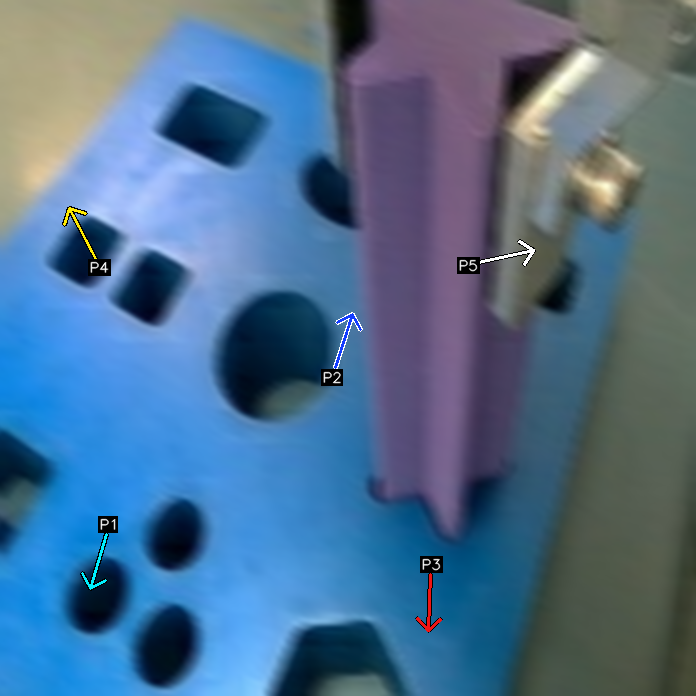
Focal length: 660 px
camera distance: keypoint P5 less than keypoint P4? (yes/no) yes
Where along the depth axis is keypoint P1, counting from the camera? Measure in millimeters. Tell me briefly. Approximately 223mm.
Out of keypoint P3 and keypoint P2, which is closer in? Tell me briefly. Closer: keypoint P3
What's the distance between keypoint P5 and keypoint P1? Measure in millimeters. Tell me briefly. Looks like 173mm.
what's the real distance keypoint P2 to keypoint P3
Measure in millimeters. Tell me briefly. About 94mm.
